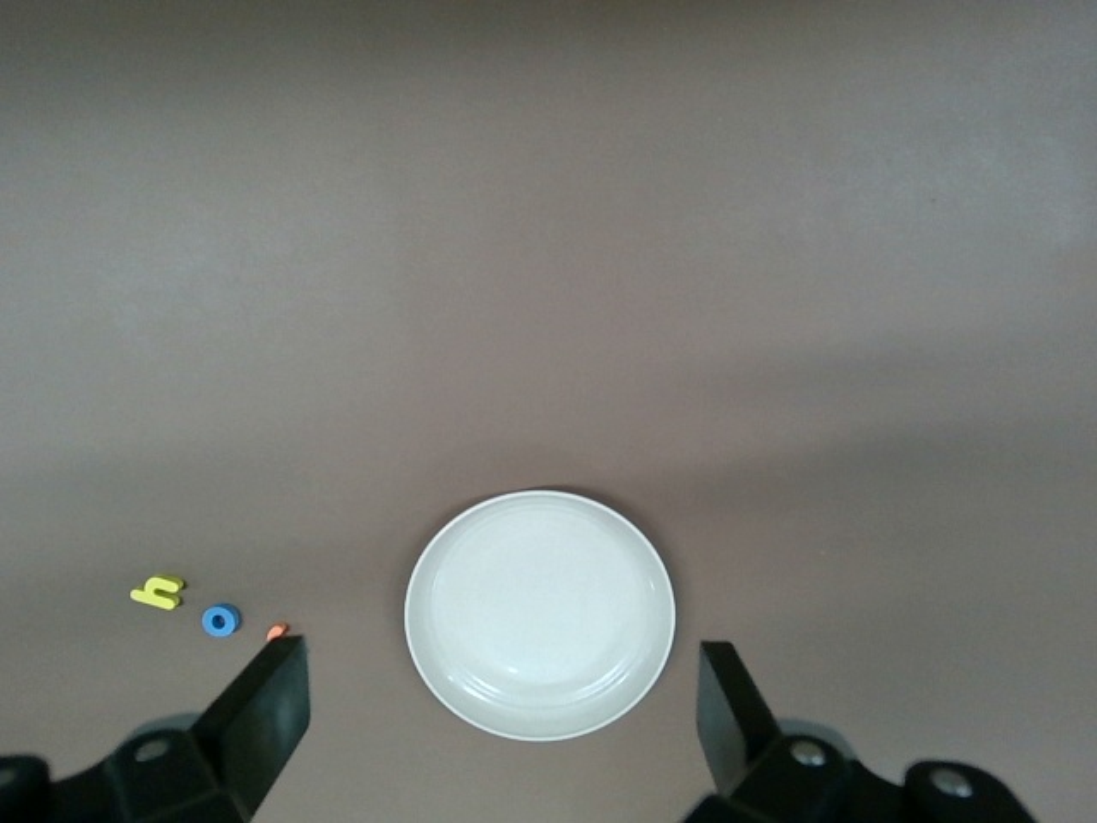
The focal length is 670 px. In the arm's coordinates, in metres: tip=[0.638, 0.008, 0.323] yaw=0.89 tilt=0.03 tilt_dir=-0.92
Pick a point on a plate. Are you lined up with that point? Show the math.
Plate: at (539, 607)
Spot straight below the gripper: (536, 431)
Offset right in the picture ≈ -0.001 m
Offset up in the picture ≈ -0.136 m
Picture right, in the arm's axes = (cos(yaw), sin(yaw)) = (cos(0.89), sin(0.89)) = (0.629, 0.777)
Picture up, in the arm's axes = (-sin(yaw), cos(yaw)) = (-0.777, 0.629)
Move = offset right * picture right + offset up * picture up = -0.001 * (0.629, 0.777) + (-0.136) * (-0.777, 0.629) = (0.105, -0.086) m
Target = tip + move = (0.638, 0.008) + (0.105, -0.086) = (0.743, -0.078) m
Length of the move = sqrt(0.105^2 + (-0.086)^2) = 0.136 m
Lined up (within 0.02 m)? 0.136 >= 0.02, so no
